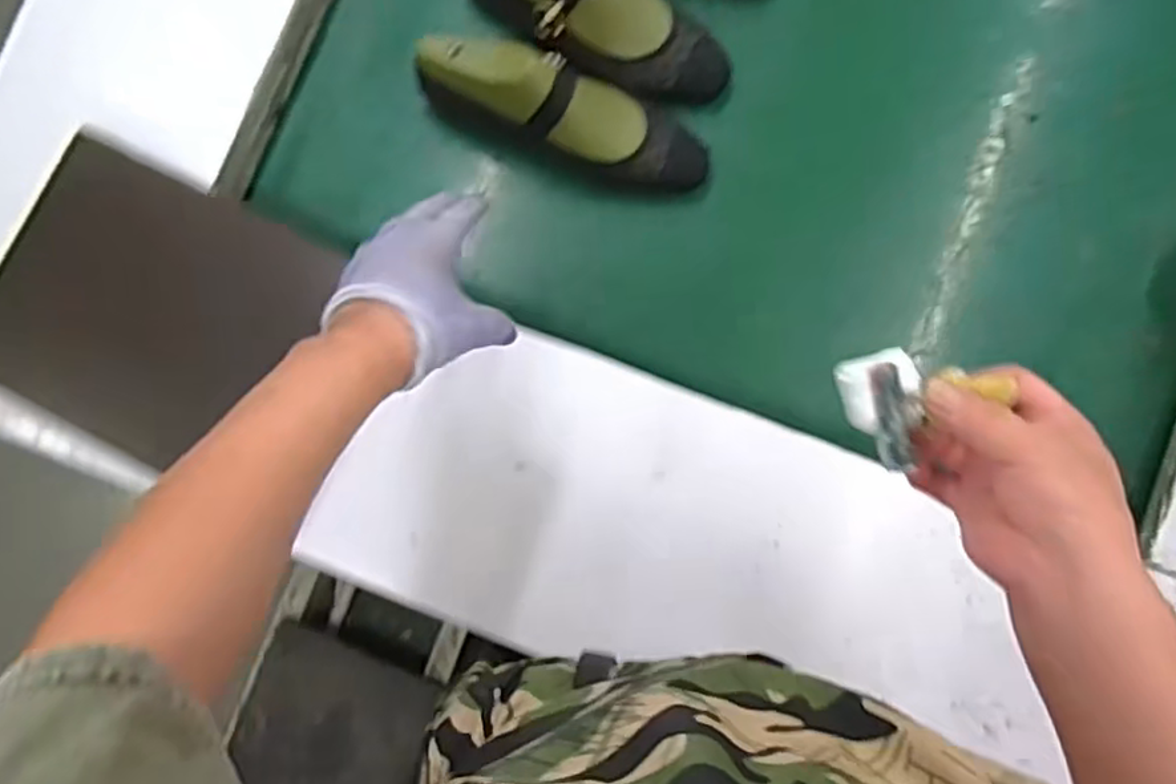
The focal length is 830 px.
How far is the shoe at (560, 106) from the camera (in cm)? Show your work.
Edge pixels: (415, 50), (709, 173)
True size parallel to the image plane ≈ 28.0 cm
Size in pixels = √((709 − 415)² + (173 − 50)²) = 319 px
Depth = focal length × true size / size in pixels = 830 × 28.0 / 319 = 72.9 cm
